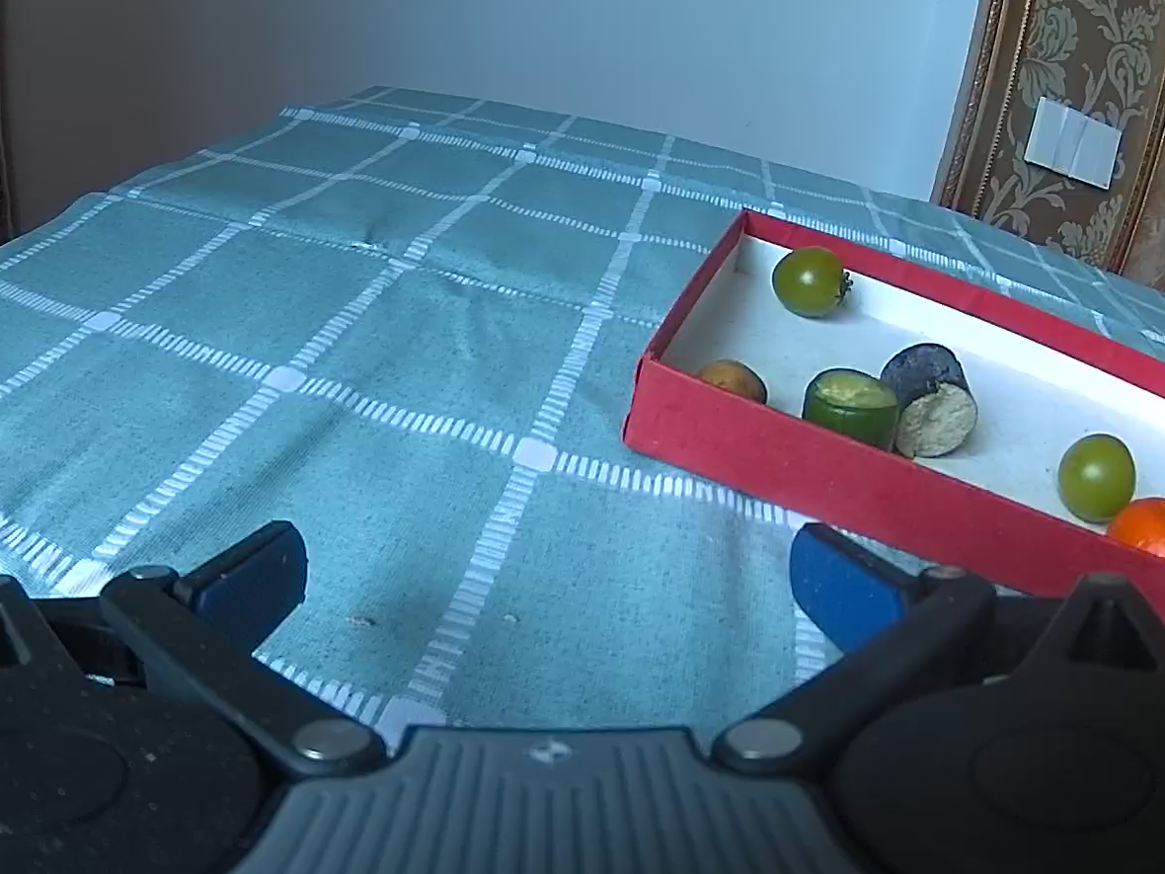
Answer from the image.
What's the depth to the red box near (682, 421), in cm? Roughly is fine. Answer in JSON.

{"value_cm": 22}

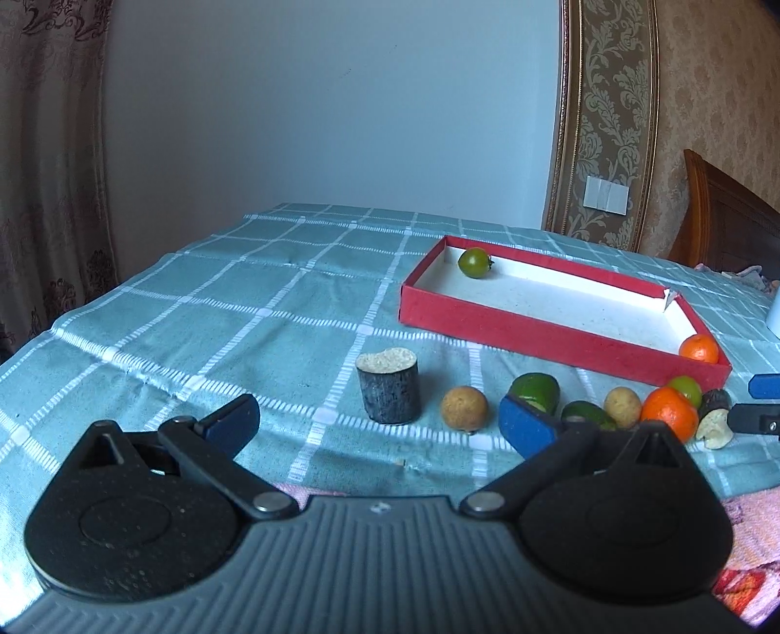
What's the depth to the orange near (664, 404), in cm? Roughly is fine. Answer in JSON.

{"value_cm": 17}

